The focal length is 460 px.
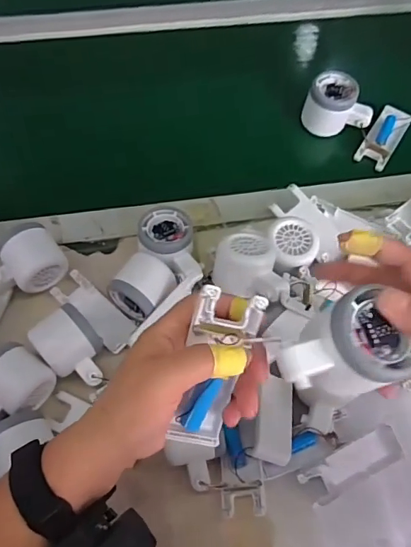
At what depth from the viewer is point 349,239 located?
31.2 centimetres

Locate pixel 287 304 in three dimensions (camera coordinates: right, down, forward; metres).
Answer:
(0.077, 0.032, 0.441)

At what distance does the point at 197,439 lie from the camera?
0.295m

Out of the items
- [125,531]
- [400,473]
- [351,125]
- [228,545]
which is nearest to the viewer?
[125,531]

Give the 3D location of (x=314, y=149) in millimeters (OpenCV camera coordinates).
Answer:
(144, -160, 666)

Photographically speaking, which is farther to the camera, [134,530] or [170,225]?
[170,225]

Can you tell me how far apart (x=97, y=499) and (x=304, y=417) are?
0.225 meters

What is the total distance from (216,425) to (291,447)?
149 mm

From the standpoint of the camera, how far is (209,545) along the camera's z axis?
386mm

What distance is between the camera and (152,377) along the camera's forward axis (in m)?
0.254

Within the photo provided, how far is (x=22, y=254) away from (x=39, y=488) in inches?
10.86

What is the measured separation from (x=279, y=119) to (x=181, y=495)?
503mm

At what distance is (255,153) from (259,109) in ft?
0.181

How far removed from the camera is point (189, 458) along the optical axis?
39.1 centimetres

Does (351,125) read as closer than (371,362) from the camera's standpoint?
No

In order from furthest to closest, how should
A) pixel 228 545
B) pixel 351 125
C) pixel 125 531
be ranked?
pixel 351 125 → pixel 228 545 → pixel 125 531

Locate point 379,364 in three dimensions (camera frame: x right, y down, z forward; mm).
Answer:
(99, 53, 263)

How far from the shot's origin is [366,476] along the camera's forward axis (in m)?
0.420

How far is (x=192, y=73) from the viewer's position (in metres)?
0.657

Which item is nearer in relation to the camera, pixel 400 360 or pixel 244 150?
pixel 400 360

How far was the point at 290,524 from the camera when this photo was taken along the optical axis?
15.55 inches

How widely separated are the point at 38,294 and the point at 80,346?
97mm

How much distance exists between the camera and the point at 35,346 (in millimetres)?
424
